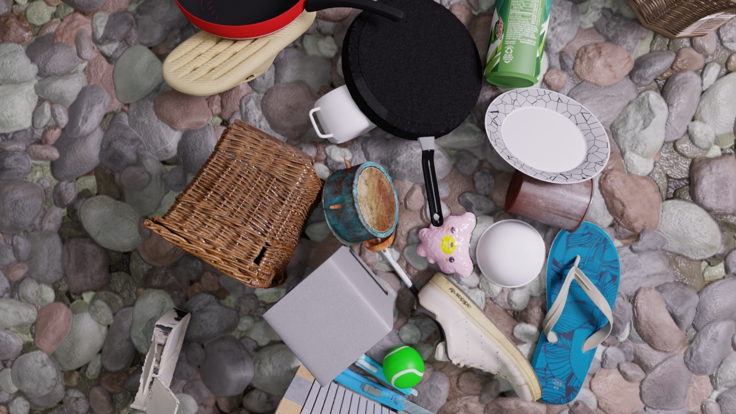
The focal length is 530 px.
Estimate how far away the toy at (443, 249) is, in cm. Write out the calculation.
Edges: (467, 212), (466, 277)
Actual size across the line of sight ≈ 10.3 cm
Apparent size = √((467 − 466)² + (277 − 212)²) = 65 px
Distance = focal length × actual size ÷ apparent size = 530 × 10.3 ÷ 65 = 84.0 cm
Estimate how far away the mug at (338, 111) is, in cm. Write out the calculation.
Edges: (316, 133), (359, 108)
Actual size across the line of sight ≈ 7.6 cm
Apparent size = √((359 − 316)² + (133 − 108)²) = 50 px
Distance = focal length × actual size ÷ apparent size = 530 × 7.6 ÷ 50 = 80.6 cm
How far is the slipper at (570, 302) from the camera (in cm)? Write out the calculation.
Edges: (589, 222), (561, 405)
Actual size across the line of sight ≈ 28.6 cm
Apparent size = √((589 − 561)² + (405 − 222)²) = 185 px
Distance = focal length × actual size ÷ apparent size = 530 × 28.6 ÷ 185 = 81.9 cm
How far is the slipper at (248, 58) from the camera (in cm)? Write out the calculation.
Edges: (165, 59), (303, 33)
Actual size across the line of sight ≈ 22.0 cm
Apparent size = √((303 − 165)² + (59 − 33)²) = 140 px
Distance = focal length × actual size ÷ apparent size = 530 × 22.0 ÷ 140 = 83.3 cm
